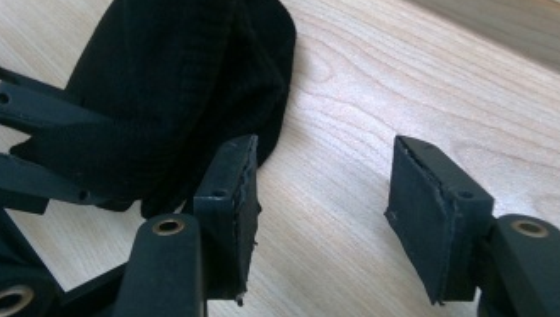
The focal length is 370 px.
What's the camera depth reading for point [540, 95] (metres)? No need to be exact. 0.12 m
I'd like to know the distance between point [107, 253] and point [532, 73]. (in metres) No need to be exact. 0.17 m
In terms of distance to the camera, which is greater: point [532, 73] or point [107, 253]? point [107, 253]
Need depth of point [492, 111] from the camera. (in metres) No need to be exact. 0.12 m
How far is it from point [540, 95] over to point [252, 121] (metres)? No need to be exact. 0.10 m
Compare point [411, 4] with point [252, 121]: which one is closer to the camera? point [252, 121]
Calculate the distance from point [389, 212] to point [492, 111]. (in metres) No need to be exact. 0.05 m
